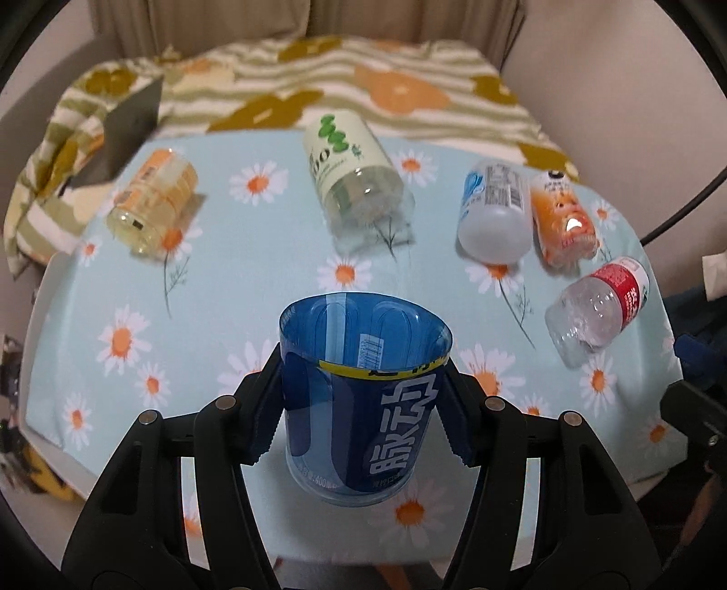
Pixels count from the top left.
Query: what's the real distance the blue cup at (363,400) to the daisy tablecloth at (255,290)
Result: 14.7 centimetres
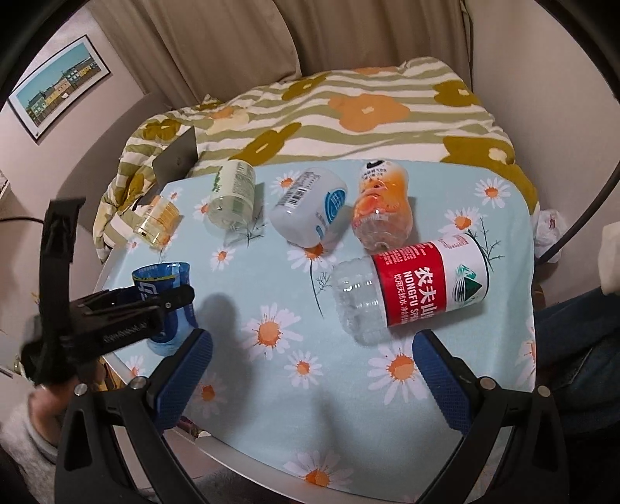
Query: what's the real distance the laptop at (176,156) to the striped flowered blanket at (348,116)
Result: 68.8 centimetres
